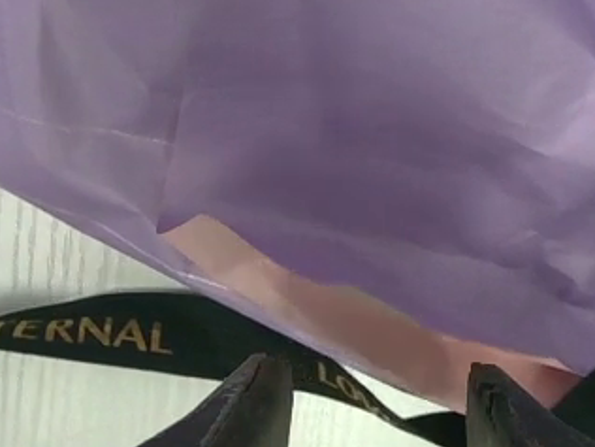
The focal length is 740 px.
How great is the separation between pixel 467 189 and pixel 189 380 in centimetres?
11.8

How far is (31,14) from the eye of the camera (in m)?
0.17

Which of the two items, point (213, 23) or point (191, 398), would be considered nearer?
point (213, 23)

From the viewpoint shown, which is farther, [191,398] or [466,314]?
[191,398]

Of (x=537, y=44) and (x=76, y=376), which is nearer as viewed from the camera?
(x=537, y=44)

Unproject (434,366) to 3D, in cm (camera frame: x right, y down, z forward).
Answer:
(3.3, 3.4, 17.4)

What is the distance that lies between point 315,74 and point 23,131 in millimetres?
72

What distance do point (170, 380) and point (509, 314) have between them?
11.5 centimetres

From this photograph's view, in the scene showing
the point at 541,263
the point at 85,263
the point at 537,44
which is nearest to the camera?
the point at 537,44

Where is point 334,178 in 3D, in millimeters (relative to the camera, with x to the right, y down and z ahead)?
(9, -10, 172)

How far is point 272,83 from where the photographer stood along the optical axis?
6.48 inches

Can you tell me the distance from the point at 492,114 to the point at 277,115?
4.7 cm

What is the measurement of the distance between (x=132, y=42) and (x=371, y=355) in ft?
0.29

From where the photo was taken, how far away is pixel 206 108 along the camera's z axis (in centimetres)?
16.9

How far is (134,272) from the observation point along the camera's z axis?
232 mm

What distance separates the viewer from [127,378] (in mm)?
240

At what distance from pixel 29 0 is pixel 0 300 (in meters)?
0.10

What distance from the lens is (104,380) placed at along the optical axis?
23.9 centimetres

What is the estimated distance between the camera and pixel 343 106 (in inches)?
6.42

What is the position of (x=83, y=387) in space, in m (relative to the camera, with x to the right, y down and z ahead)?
(-0.067, 0.052, 0.240)

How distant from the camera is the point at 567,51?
0.498ft

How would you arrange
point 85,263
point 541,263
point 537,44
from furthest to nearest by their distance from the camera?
1. point 85,263
2. point 541,263
3. point 537,44

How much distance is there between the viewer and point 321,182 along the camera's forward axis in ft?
0.57
